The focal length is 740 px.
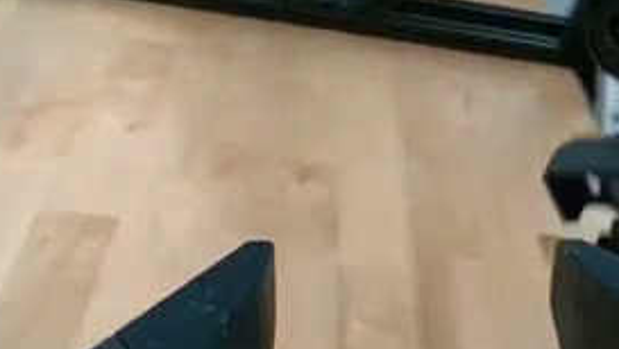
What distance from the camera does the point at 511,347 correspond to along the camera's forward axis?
430 mm

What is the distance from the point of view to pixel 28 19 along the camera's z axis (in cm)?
62.9

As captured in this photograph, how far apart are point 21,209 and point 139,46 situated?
20.8 centimetres

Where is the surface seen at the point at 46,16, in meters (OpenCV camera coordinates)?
(-0.224, -0.135, 0.636)

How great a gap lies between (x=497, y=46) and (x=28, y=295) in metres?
0.48

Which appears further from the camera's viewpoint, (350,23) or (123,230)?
(350,23)

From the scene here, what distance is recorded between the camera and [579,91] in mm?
673

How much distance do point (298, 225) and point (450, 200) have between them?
11.7 cm

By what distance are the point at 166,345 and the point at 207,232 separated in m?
0.40

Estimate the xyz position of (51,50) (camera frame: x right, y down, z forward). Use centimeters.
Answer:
(-20.7, -9.9, 59.8)

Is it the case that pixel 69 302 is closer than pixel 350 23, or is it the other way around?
pixel 69 302

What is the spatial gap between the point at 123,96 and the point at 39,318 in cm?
21.1

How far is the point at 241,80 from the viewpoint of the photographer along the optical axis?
0.60 metres

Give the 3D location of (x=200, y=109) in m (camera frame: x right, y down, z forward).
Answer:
(-0.082, -0.050, 0.566)

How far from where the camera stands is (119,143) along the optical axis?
1.710 feet

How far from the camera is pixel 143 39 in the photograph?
0.63m

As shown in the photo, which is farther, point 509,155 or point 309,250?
point 509,155

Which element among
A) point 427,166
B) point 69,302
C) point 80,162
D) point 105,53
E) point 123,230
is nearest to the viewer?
point 69,302

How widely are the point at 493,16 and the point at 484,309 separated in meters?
0.38

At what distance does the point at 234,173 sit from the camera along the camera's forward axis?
1.690 feet

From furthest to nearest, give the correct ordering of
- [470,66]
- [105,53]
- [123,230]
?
[470,66] → [105,53] → [123,230]

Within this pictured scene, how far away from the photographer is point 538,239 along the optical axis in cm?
50.6

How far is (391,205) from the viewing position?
512 millimetres
